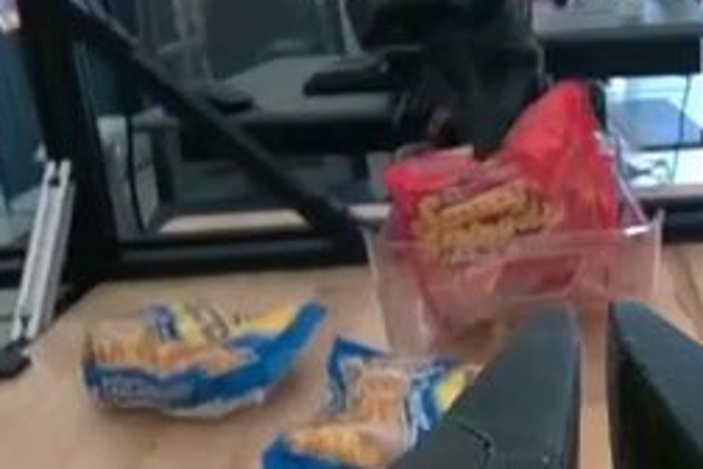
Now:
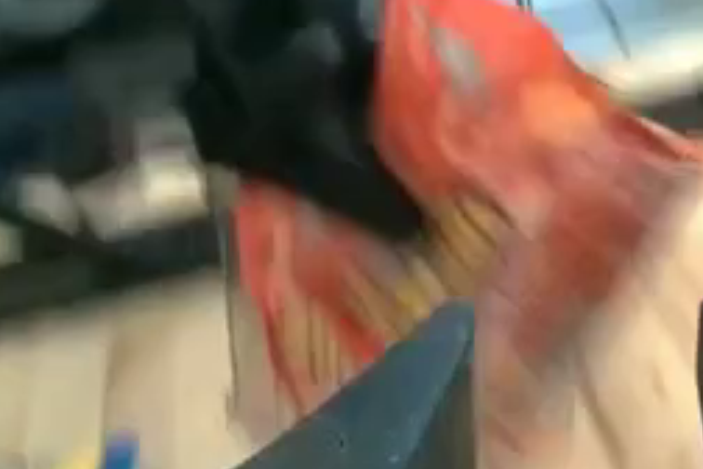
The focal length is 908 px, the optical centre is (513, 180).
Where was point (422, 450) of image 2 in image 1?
on the gripper
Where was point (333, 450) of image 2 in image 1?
on the gripper
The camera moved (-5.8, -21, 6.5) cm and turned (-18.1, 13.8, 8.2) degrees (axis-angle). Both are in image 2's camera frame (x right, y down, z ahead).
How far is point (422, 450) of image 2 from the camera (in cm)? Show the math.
Same point in image 1: it moves with the camera, so can't triangulate
Estimated depth ≈ 7.0 cm
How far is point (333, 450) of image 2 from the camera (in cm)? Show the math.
Same point in image 1: it moves with the camera, so can't triangulate
Estimated depth ≈ 6.8 cm
